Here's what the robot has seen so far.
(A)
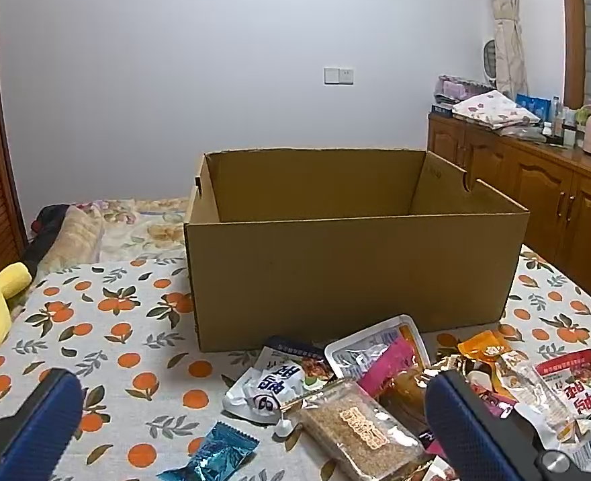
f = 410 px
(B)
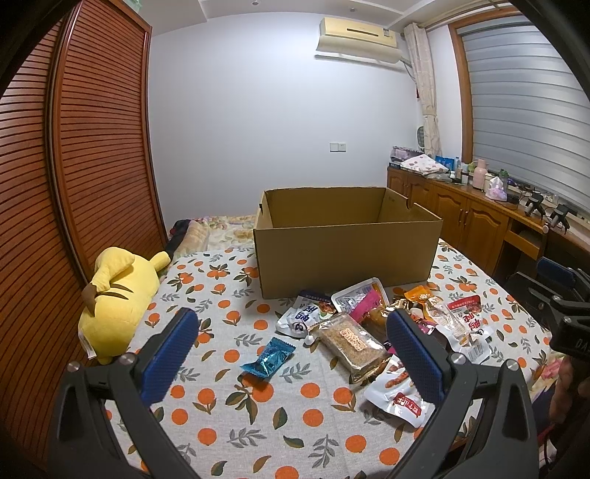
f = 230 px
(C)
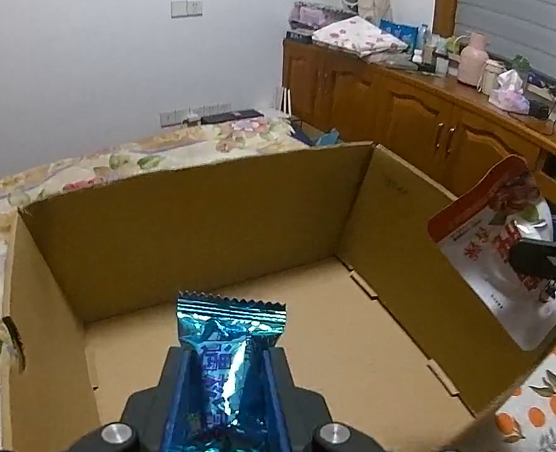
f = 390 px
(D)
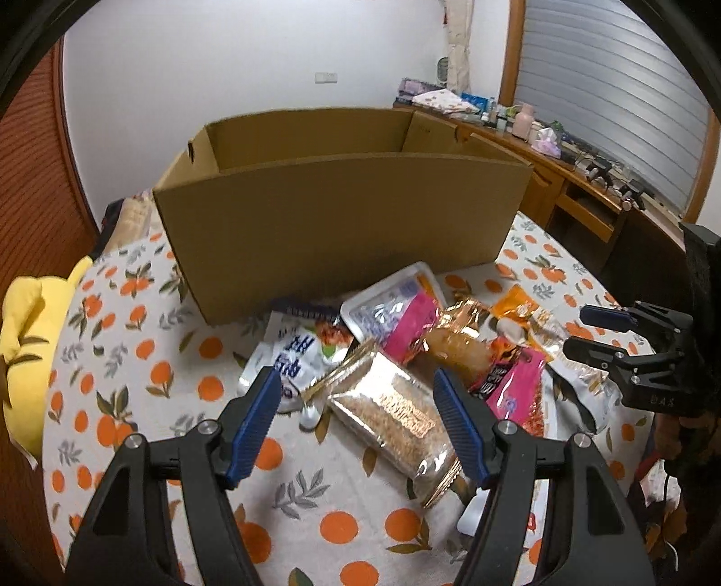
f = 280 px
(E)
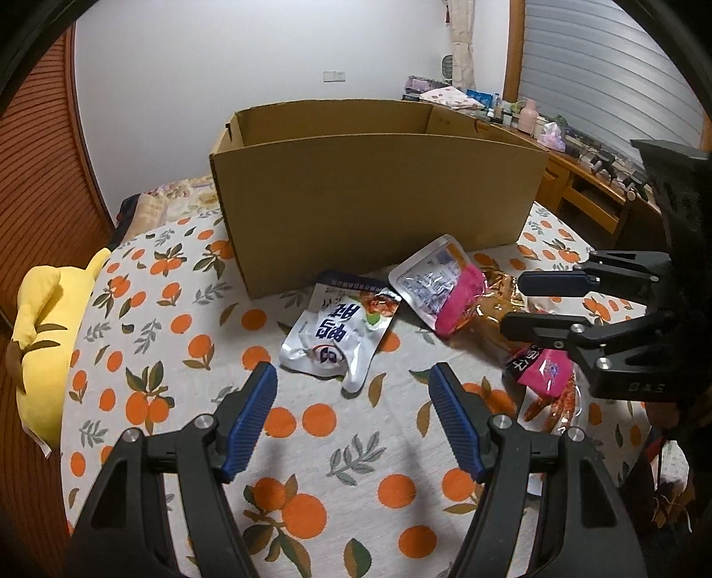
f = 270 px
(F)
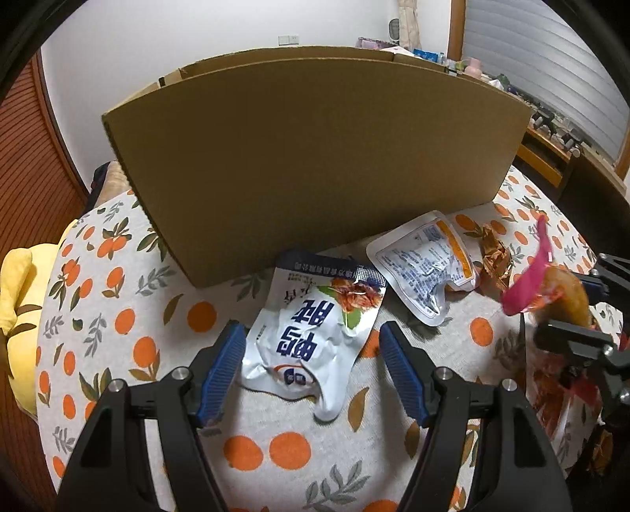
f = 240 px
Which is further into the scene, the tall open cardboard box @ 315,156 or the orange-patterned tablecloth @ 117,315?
the orange-patterned tablecloth
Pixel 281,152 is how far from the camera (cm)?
9.5 centimeters
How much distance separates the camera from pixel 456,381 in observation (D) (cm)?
9.9 centimeters
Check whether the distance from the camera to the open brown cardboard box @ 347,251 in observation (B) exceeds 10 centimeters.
yes
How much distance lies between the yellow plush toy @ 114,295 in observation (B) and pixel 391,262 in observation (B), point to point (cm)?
60.9 centimeters
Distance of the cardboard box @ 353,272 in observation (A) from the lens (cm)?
32.7 centimeters
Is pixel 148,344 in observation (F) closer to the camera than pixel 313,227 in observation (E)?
yes
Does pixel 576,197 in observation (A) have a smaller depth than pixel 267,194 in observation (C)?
no
